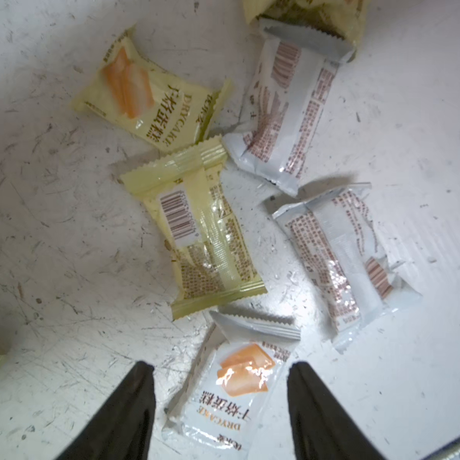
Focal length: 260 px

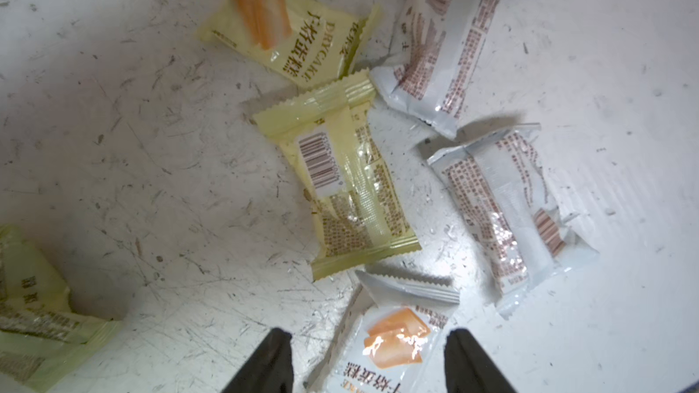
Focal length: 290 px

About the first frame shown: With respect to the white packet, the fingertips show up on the left side of the frame.
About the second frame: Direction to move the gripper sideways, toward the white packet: right.
